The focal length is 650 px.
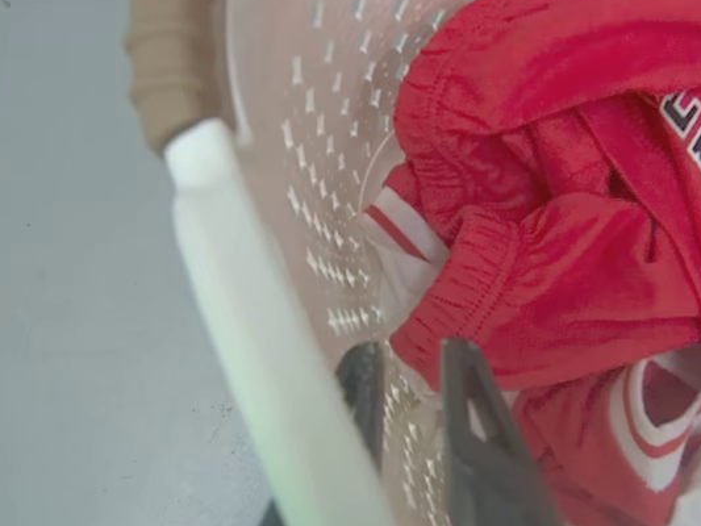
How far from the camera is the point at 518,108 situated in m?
0.17

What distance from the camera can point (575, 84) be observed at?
0.548ft

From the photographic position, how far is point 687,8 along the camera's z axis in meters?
0.16

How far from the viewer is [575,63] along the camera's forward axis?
16.7 centimetres
